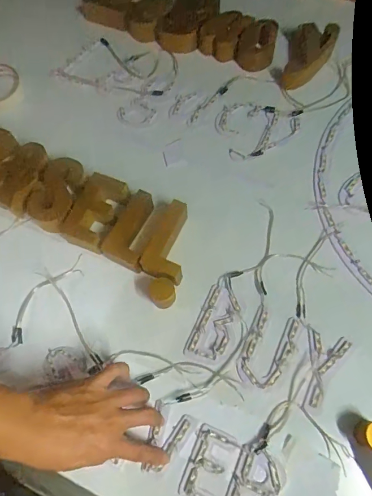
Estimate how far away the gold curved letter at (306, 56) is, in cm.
66.9
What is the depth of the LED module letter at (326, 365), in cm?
48.6
